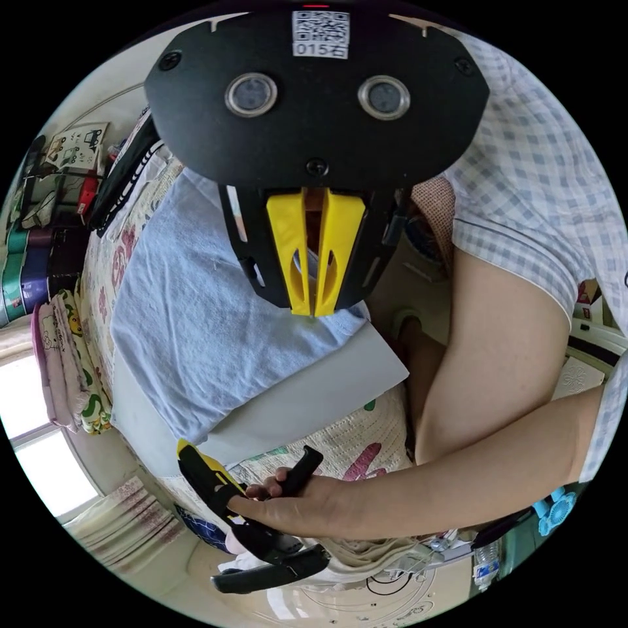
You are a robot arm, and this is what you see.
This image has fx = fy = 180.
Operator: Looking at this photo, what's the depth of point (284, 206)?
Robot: 6.0 centimetres
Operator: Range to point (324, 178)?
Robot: 4.7 centimetres
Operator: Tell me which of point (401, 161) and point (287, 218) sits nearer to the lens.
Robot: point (401, 161)
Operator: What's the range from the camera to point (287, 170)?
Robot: 4.5 centimetres
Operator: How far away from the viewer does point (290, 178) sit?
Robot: 4.7 centimetres
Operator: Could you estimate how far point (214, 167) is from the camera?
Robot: 4.1 centimetres
